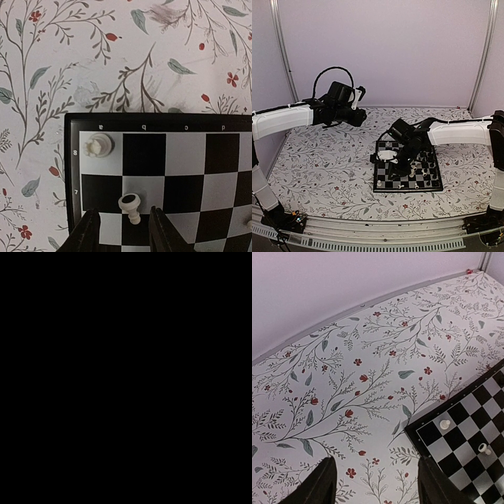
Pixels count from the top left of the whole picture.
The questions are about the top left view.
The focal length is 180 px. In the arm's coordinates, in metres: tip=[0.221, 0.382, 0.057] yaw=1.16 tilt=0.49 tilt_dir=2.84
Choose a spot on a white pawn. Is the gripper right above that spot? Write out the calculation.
White pawn: at (130, 207)
Where the gripper would land: (125, 199)
Error right in the picture ≈ 0.004 m
Error up in the picture ≈ -0.006 m
Picture right, in the arm's axes = (cos(yaw), sin(yaw)) = (cos(1.16), sin(1.16)) = (0.399, 0.917)
Picture up, in the arm's axes = (-sin(yaw), cos(yaw)) = (-0.917, 0.399)
Move = error right × picture right + error up × picture up = 0.004 × (0.399, 0.917) + (-0.006) × (-0.917, 0.399) = (0.007, 0.001) m
Goal = tip + move = (0.221, 0.382) + (0.007, 0.001) = (0.228, 0.383) m
Length of the move = √(0.007² + 0.001²) = 0.007 m
Lined up (within 0.02 m)? 0.007 < 0.02, so yes
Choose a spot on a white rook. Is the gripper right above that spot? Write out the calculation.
White rook: at (98, 145)
Where the gripper would land: (125, 199)
Error right in the picture ≈ -0.014 m
Error up in the picture ≈ 0.041 m
Picture right, in the arm's axes = (cos(yaw), sin(yaw)) = (cos(1.16), sin(1.16)) = (0.399, 0.917)
Picture up, in the arm's axes = (-sin(yaw), cos(yaw)) = (-0.917, 0.399)
Move = error right × picture right + error up × picture up = -0.014 × (0.399, 0.917) + 0.041 × (-0.917, 0.399) = (-0.043, 0.004) m
Goal = tip + move = (0.221, 0.382) + (-0.043, 0.004) = (0.178, 0.386) m
Length of the move = √((-0.043)² + 0.004²) = 0.043 m
Lined up (within 0.02 m)? 0.043 ≥ 0.02, so no
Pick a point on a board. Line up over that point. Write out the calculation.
Board: at (183, 156)
Where the gripper would land: (125, 199)
Error right in the picture ≈ 0.043 m
Error up in the picture ≈ 0.030 m
Picture right, in the arm's axes = (cos(yaw), sin(yaw)) = (cos(1.16), sin(1.16)) = (0.399, 0.917)
Picture up, in the arm's axes = (-sin(yaw), cos(yaw)) = (-0.917, 0.399)
Move = error right × picture right + error up × picture up = 0.043 × (0.399, 0.917) + 0.030 × (-0.917, 0.399) = (-0.010, 0.051) m
Goal = tip + move = (0.221, 0.382) + (-0.010, 0.051) = (0.211, 0.433) m
Length of the move = √((-0.010)² + 0.051²) = 0.052 m
Already lined up (within 0.02 m)? 0.052 ≥ 0.02, so no
